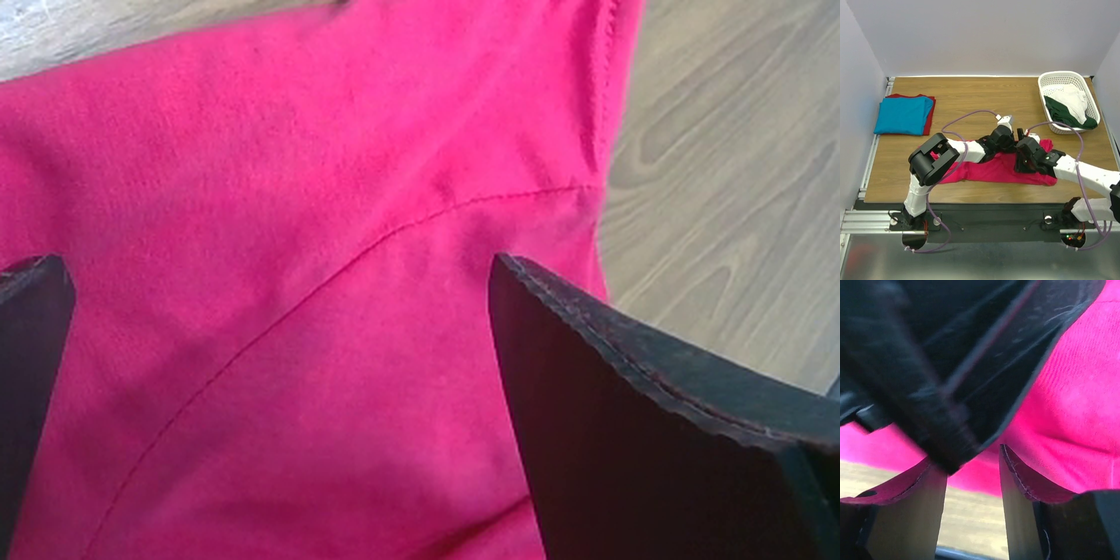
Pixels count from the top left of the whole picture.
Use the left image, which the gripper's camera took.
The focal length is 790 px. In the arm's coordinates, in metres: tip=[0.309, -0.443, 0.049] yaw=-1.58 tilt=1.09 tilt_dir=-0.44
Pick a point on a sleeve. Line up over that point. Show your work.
Sleeve: at (542, 76)
Going straight down, the gripper lands at: (209, 268)
Gap right in the picture ≈ 0.111 m
Gap up in the picture ≈ 0.052 m
Picture right, in the arm's axes = (cos(yaw), sin(yaw)) = (cos(-1.58), sin(-1.58)) = (-0.009, -1.000)
Picture up, in the arm's axes = (-sin(yaw), cos(yaw)) = (1.000, -0.009)
Move = gap right × picture right + gap up × picture up = 0.111 × (-0.009, -1.000) + 0.052 × (1.000, -0.009) = (0.051, -0.111) m
New position = tip + move = (0.309, -0.443) + (0.051, -0.111) = (0.360, -0.554) m
Length of the move = √(0.051² + (-0.111)²) = 0.122 m
Lined up before moving (within 0.02 m)? 0.122 ≥ 0.02, so no
